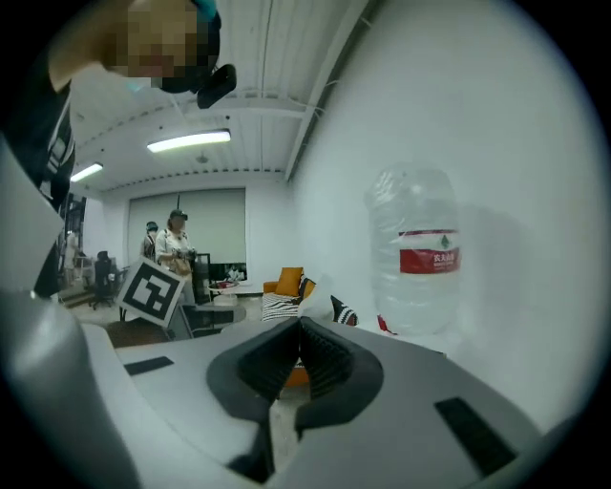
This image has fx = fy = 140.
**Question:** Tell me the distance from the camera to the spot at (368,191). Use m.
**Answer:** 0.40

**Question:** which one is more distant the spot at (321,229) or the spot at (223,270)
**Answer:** spot at (223,270)

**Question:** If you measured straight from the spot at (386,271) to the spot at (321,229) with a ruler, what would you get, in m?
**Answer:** 1.27

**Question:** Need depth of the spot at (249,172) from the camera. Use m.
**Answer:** 3.01

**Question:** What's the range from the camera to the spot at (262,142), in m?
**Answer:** 2.07

